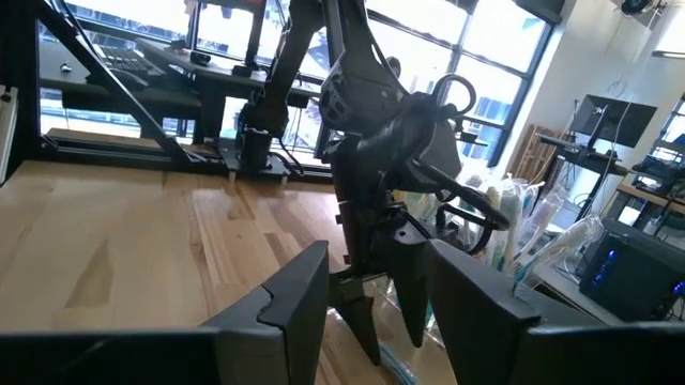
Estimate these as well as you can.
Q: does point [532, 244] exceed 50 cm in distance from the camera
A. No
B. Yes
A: A.
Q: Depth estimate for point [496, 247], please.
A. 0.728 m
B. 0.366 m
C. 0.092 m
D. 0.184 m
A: B.
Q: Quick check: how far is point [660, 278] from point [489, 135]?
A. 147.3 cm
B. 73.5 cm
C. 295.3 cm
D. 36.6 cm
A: C.
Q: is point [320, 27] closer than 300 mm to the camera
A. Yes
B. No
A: B.
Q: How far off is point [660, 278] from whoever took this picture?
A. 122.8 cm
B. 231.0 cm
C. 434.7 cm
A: B.
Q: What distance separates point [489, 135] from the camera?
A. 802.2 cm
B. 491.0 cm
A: B.
